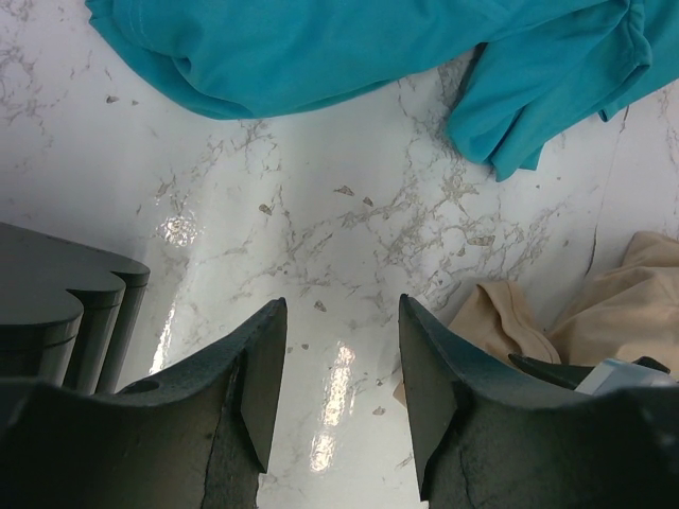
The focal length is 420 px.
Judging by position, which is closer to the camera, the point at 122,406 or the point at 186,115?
the point at 122,406

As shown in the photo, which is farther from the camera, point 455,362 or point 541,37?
point 541,37

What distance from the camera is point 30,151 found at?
0.884 feet

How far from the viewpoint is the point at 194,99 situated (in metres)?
0.276

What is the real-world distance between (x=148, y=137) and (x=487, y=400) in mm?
292

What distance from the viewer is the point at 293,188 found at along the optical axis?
31.3cm

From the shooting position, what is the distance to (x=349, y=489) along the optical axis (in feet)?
1.137

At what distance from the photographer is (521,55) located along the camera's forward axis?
296 millimetres

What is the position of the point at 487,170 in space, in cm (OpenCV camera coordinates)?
(12.0, -7.3, 34.9)

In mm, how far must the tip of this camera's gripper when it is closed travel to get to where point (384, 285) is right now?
191

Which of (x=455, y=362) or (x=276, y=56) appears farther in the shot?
(x=276, y=56)

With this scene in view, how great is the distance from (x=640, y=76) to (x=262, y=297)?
32.6 cm

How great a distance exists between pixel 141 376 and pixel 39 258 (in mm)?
120

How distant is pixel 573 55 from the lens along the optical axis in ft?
0.983

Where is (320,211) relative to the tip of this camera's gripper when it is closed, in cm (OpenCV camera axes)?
(-1.7, -5.3, 17.0)

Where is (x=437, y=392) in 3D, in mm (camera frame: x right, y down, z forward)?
(20, 30, 90)

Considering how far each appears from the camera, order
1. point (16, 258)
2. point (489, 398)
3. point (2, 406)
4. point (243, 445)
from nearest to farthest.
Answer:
point (2, 406) → point (489, 398) → point (243, 445) → point (16, 258)

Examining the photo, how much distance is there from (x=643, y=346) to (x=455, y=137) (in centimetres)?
20.1

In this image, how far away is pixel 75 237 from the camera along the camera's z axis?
28.1cm

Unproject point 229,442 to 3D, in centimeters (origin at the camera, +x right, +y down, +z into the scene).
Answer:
(-2.2, 3.6, 7.9)

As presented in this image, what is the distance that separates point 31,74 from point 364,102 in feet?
0.736

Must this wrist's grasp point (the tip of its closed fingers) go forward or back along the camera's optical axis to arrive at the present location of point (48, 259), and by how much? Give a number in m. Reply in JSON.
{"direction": "forward", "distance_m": 0.070}

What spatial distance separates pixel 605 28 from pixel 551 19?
0.153 feet

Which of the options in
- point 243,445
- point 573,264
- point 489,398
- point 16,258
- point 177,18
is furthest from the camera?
point 573,264

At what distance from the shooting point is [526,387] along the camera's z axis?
75mm

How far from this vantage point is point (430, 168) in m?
0.337

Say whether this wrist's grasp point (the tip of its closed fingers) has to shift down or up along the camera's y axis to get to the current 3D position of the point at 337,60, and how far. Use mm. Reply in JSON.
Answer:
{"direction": "up", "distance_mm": 144}
